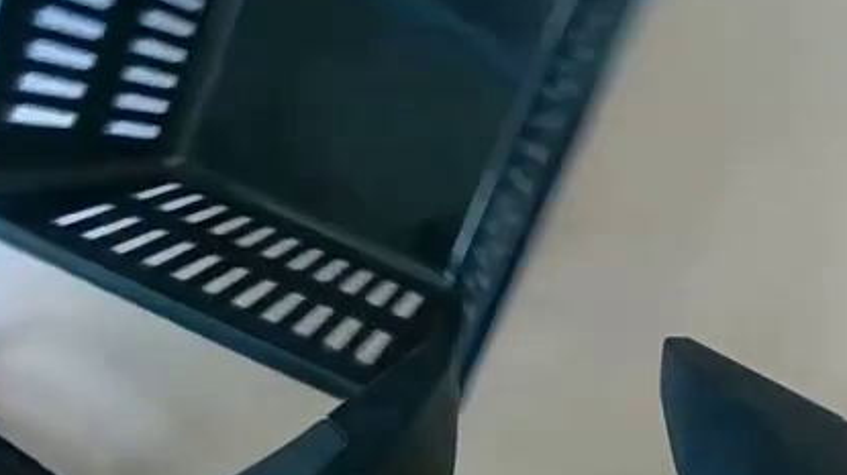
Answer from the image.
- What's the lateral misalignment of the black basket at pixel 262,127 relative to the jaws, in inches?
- left: 3.1 inches
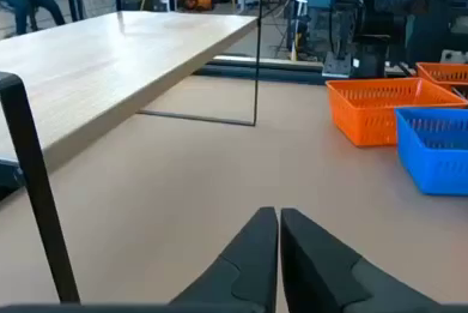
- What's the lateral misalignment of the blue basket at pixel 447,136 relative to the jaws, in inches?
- right: 8.5 inches
